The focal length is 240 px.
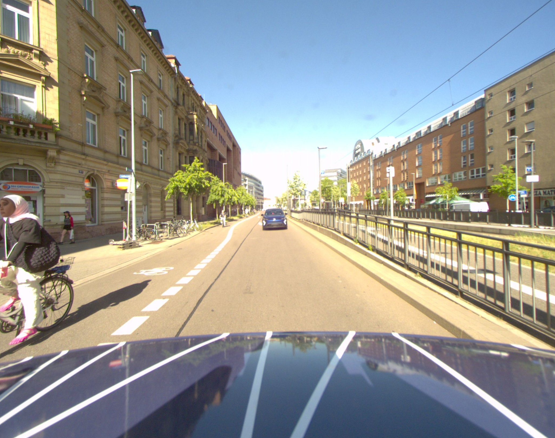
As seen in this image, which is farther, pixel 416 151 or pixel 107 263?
pixel 416 151

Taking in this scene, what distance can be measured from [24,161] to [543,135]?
49.2 metres

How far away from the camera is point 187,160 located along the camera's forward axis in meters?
28.9

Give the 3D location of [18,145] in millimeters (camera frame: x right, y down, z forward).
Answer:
(-10818, -3052, 9708)

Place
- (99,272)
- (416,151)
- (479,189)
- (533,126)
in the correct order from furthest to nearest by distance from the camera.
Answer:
(416,151)
(479,189)
(533,126)
(99,272)

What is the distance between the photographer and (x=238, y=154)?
232 feet

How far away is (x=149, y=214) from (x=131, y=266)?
47.2ft

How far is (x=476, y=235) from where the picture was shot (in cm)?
1296

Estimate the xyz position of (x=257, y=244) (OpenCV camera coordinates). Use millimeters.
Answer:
(-985, 1185, 11501)

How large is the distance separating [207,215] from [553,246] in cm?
3455

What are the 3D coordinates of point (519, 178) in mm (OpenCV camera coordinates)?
(26349, -4466, 27517)

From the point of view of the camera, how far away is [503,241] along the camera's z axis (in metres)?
11.1

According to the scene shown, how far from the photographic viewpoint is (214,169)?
39.4 m

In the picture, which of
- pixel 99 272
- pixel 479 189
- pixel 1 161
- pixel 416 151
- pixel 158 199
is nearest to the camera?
pixel 99 272

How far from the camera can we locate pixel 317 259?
25.9 feet

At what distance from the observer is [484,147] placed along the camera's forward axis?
40.1 metres

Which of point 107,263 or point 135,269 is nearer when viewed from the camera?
point 135,269

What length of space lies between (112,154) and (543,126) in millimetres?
46664

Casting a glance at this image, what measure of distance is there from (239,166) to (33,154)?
6275 centimetres

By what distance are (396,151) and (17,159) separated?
2923 inches

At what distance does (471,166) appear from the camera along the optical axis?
42.9 metres

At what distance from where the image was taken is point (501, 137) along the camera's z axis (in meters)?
36.4

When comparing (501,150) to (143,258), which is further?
(501,150)
